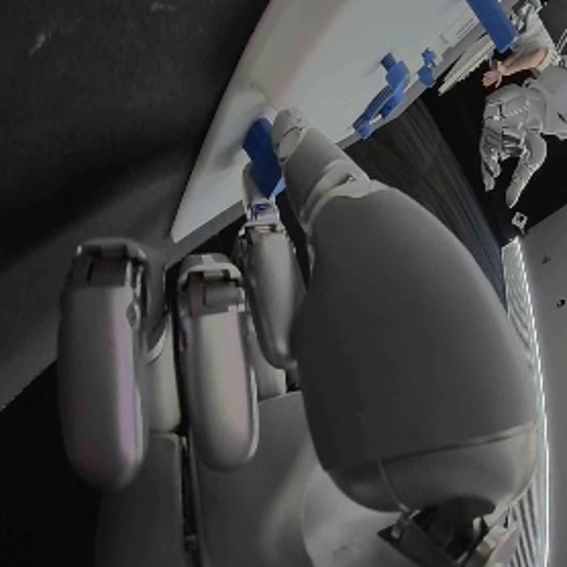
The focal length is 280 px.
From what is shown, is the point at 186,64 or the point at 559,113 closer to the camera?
the point at 186,64

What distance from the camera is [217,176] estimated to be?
0.151 meters

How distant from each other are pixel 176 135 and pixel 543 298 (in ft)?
8.735

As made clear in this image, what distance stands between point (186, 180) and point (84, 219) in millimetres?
59

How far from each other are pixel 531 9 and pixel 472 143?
1751 mm

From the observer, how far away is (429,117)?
206.4 cm

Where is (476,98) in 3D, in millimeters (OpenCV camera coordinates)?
(1886, -1429, 1988)

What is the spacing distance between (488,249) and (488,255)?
9.2 centimetres

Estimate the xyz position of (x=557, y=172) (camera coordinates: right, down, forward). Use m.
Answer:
(2.914, -0.849, 1.858)

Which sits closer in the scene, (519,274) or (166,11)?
(166,11)

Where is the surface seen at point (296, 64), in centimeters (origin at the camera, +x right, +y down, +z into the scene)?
(0.3, -6.0, 8.1)

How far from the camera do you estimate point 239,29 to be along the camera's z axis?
0.069 m

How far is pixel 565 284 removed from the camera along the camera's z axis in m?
1.460

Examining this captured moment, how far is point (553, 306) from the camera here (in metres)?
1.480

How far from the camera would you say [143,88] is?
0.064 meters

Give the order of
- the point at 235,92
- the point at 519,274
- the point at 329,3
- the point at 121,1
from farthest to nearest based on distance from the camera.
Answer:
the point at 519,274
the point at 235,92
the point at 329,3
the point at 121,1

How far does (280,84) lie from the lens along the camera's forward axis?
0.088m

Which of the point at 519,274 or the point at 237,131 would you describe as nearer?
the point at 237,131

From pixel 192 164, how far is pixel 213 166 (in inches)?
0.43

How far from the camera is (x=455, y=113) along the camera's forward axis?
2.137 metres

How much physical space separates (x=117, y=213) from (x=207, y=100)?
0.055 metres

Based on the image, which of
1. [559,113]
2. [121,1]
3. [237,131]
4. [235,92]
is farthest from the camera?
[559,113]

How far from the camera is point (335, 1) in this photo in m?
0.061
